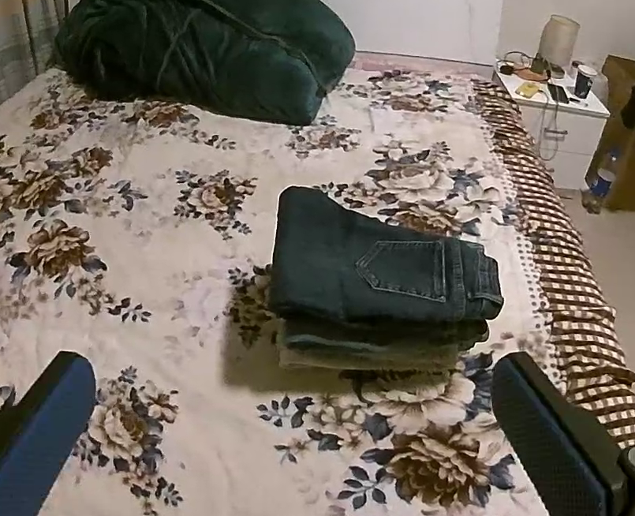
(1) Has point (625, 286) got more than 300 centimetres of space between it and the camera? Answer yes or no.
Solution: no
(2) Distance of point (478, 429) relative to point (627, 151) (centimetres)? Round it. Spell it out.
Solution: one hundred fifty-eight centimetres
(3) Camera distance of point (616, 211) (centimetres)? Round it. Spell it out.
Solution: one hundred ninety-two centimetres
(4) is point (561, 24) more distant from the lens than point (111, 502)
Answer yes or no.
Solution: yes
